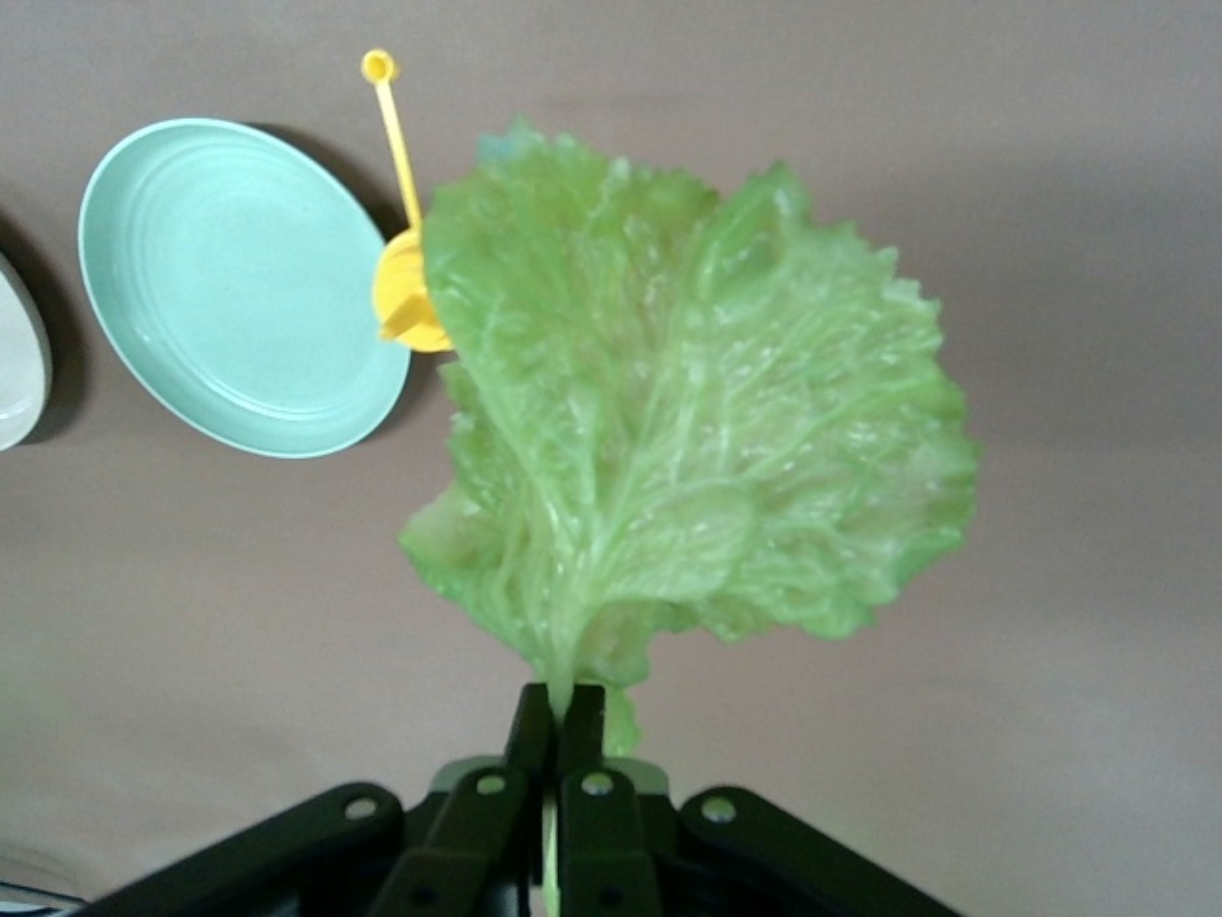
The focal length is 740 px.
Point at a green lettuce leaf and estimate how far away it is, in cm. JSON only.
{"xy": [711, 438], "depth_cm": 13.4}
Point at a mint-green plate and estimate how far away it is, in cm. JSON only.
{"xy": [231, 256], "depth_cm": 43.1}
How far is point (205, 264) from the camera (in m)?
0.43
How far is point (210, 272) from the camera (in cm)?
43.7
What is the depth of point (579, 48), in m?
0.36
